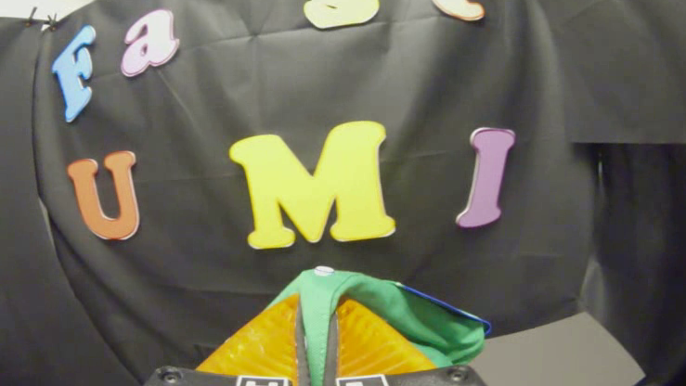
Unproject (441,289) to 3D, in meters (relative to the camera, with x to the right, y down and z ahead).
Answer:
(0.276, 0.307, 0.762)

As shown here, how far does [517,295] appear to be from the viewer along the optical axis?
0.752 m

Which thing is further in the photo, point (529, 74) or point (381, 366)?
point (529, 74)

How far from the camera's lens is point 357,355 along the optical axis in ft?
0.305

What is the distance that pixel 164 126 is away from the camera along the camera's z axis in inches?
25.88

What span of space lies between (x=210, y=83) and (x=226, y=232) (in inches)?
17.10

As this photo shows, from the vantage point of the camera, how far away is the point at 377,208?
0.694 m

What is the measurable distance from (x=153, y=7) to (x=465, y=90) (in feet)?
3.057

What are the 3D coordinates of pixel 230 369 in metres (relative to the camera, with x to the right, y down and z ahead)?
(-0.036, 0.069, 0.078)

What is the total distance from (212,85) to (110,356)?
1.185m

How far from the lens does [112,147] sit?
2.178 feet

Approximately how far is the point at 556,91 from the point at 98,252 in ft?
4.927

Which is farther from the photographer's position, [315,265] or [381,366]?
[315,265]

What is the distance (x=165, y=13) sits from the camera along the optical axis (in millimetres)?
588

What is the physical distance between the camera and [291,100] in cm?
64.7

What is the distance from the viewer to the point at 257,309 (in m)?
0.761
